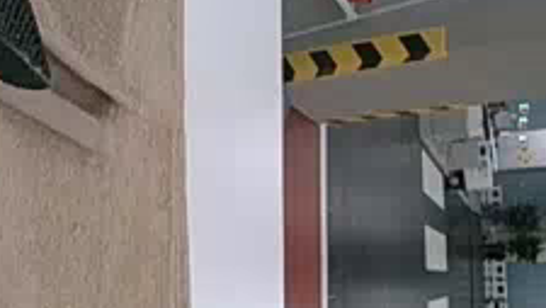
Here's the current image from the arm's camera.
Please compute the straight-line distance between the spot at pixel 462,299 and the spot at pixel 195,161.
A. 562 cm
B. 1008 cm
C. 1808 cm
B. 1008 cm
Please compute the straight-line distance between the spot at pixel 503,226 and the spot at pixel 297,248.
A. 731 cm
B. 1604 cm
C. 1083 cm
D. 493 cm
C. 1083 cm
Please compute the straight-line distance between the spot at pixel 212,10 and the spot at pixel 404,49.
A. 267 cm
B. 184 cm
B. 184 cm
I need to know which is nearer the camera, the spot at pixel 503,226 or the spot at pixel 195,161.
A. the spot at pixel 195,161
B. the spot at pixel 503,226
A. the spot at pixel 195,161
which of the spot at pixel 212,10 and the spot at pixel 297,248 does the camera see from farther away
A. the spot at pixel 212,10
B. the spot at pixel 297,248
B. the spot at pixel 297,248
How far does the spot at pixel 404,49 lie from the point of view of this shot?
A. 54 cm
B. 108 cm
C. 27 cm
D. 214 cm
D. 214 cm
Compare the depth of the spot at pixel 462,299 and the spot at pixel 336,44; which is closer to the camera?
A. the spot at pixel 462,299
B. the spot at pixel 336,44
B. the spot at pixel 336,44
